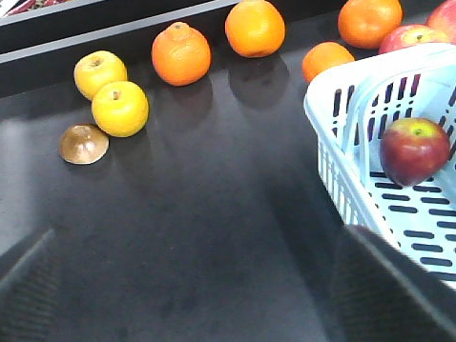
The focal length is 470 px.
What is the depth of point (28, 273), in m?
0.10
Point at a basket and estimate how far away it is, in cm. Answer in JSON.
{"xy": [450, 222], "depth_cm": 55.0}
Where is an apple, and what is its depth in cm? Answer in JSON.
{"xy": [414, 144], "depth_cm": 53.9}
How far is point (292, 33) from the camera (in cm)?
81.0
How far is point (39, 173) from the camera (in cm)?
67.7
